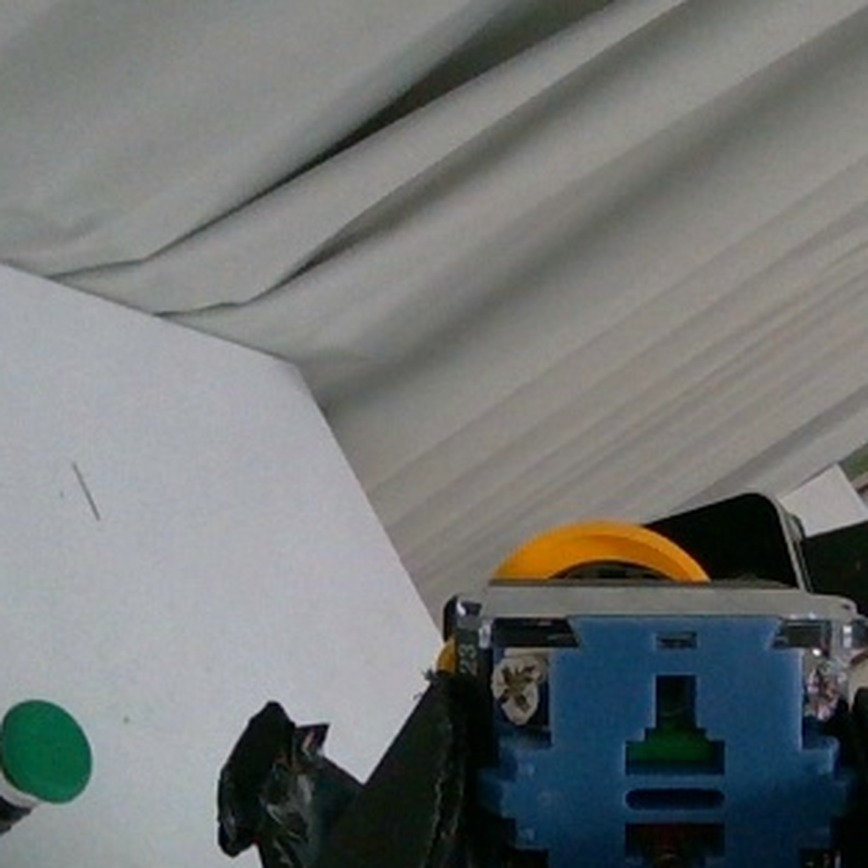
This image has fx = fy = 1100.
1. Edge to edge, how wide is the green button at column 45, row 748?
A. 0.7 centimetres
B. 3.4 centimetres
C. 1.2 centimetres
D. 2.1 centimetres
B
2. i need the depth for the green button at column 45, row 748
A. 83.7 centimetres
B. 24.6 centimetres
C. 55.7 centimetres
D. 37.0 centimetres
D
